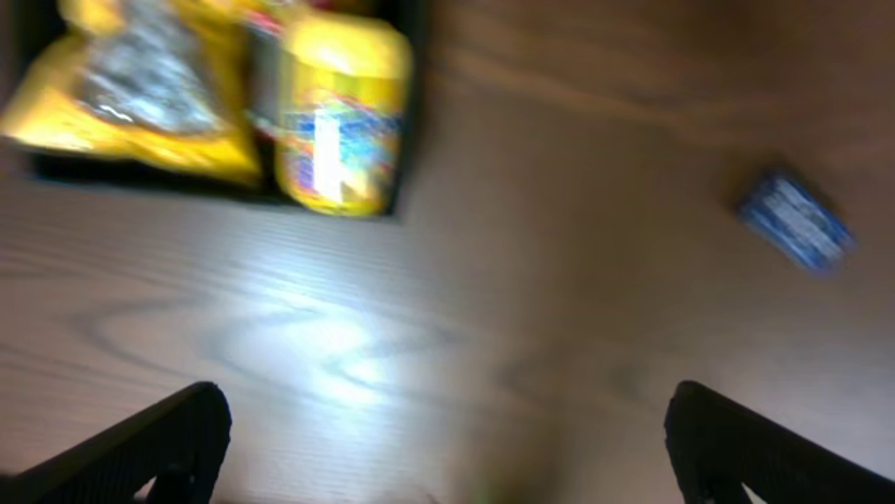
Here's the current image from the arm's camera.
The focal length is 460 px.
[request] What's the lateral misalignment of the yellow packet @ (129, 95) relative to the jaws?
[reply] Lining my fingers up with the yellow packet @ (129, 95) takes a sideways move of 16.0 centimeters to the left.
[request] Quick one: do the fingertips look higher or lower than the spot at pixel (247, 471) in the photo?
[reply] The fingertips are higher in the photo.
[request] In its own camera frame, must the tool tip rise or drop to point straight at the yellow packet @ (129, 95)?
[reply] In the camera picture, the jaws need to travel toward the yellow packet @ (129, 95) by going up.
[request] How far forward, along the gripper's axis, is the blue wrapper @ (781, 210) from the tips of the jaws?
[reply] Measured along the approach axis, the fingertips are short of the blue wrapper @ (781, 210) by 23.0 centimeters.
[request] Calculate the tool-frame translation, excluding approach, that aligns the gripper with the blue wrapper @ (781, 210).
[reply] To line the gripper up with the blue wrapper @ (781, 210) in its own frame, it should move 23.6 centimeters to the right and 3.5 centimeters down.
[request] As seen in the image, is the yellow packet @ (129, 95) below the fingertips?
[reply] No.
